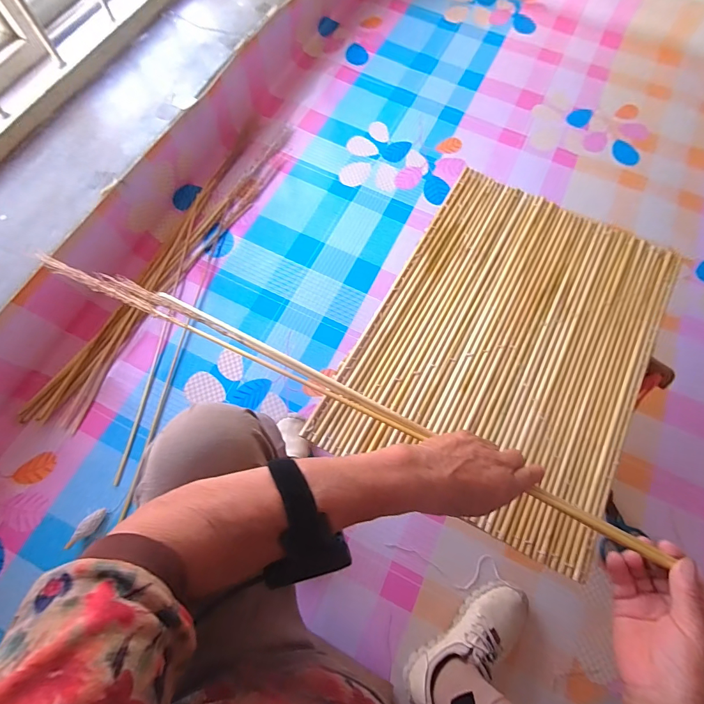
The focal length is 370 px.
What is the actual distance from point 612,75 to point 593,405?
108.1cm

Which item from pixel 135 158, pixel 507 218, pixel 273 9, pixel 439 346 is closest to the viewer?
pixel 439 346

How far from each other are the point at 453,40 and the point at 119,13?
0.843 metres

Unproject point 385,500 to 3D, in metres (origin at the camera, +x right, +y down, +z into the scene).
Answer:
(0.026, 0.117, 0.288)

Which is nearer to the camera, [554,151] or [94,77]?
[94,77]

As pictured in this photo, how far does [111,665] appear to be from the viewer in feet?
0.546

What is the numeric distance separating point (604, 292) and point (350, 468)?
0.455m

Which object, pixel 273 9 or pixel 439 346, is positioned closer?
pixel 439 346

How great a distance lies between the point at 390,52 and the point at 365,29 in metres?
0.111

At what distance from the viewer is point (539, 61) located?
1031 mm

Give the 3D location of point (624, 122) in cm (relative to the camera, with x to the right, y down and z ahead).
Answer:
(70.1, -58.9, 94.5)

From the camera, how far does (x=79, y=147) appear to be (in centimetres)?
72.4

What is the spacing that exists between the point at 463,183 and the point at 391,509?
493 millimetres

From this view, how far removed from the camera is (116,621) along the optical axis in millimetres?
180

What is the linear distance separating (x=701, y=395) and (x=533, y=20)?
110.9cm

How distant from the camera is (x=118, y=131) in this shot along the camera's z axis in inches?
29.38

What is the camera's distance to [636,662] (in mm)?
295

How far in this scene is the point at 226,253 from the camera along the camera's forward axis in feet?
2.726

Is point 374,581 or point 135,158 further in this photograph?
point 135,158

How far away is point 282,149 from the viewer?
912 mm

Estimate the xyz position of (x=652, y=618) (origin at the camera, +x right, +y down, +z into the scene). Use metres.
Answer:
(0.254, 0.225, 0.310)

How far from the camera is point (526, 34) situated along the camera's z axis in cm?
105.9

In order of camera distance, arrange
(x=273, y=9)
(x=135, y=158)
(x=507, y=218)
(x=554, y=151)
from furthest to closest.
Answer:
(x=554, y=151) → (x=273, y=9) → (x=135, y=158) → (x=507, y=218)
